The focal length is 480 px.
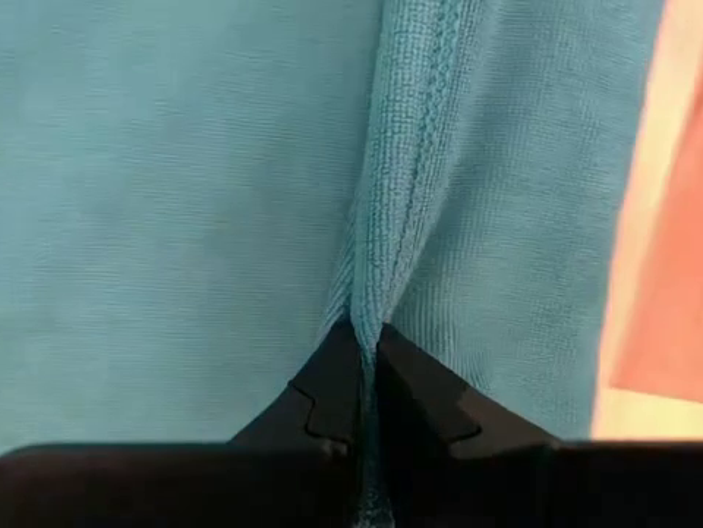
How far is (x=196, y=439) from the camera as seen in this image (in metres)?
0.123

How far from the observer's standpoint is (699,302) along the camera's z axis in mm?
156

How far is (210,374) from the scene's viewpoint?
0.401 feet

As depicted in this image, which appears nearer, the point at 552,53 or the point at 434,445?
the point at 434,445

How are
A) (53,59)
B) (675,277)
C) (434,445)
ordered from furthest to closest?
(675,277) > (53,59) > (434,445)

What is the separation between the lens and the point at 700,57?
5.64 inches

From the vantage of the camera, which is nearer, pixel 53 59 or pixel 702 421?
pixel 53 59

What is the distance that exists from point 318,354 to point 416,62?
69 millimetres

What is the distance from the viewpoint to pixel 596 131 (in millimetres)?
135

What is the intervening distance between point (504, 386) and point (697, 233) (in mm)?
80

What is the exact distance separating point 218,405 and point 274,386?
15 millimetres

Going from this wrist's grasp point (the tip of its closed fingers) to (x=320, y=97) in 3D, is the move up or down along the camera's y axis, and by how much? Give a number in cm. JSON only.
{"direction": "up", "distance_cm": 6.2}

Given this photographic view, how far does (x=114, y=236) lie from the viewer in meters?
0.113

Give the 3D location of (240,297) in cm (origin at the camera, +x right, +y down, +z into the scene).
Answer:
(-2.9, 0.9, 12.1)

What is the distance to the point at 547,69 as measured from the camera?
0.127 metres

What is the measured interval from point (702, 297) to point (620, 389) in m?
0.040

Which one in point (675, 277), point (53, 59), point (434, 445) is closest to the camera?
point (434, 445)

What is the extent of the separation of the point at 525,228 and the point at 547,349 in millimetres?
36

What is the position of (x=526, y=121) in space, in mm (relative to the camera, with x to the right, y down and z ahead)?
(46, -37, 127)

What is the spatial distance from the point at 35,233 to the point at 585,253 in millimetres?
145

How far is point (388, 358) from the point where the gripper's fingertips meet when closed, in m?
0.024

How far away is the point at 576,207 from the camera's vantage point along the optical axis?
0.443 ft

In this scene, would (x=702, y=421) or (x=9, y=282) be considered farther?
(x=702, y=421)

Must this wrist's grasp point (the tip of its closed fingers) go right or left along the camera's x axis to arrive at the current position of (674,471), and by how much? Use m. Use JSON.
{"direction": "right", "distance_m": 0.021}

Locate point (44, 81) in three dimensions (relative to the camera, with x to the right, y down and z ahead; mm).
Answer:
(-71, -42, 105)

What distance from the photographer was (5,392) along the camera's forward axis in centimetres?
11.1

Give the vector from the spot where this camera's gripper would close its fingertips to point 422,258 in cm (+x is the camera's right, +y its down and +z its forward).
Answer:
(1.5, -2.1, 1.3)
